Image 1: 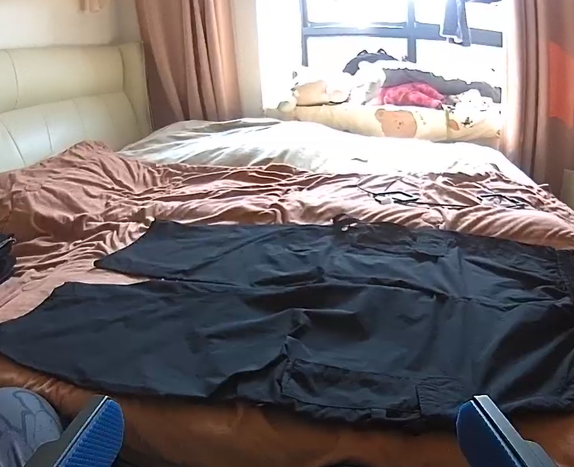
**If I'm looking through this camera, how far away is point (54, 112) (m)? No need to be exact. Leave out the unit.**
1.4

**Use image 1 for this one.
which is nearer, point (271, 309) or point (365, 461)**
point (365, 461)

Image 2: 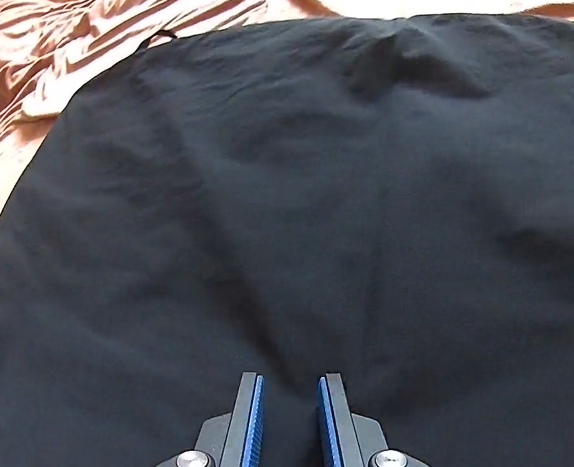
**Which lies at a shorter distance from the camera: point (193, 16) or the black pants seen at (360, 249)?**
black pants seen at (360, 249)

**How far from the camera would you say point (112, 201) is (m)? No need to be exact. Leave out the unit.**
0.2

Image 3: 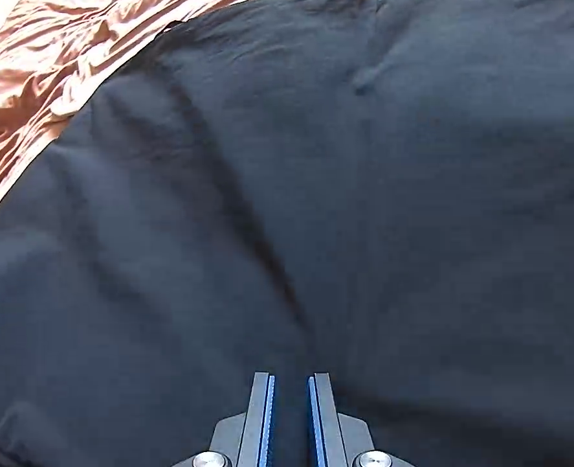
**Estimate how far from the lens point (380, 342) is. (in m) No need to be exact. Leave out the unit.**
0.1

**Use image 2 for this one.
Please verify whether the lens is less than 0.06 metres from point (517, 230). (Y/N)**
N.

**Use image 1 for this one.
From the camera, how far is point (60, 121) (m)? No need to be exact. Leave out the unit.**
1.4

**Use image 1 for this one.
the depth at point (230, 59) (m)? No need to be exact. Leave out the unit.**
1.7

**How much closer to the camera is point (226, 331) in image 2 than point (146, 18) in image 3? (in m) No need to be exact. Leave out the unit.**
0.3

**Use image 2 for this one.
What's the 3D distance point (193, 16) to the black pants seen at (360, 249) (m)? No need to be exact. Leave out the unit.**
0.3

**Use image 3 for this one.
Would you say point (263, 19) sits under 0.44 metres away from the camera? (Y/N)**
Y.

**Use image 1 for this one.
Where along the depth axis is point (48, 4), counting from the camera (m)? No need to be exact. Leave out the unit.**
1.3

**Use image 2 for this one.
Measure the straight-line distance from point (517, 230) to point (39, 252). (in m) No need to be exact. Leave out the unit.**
0.2

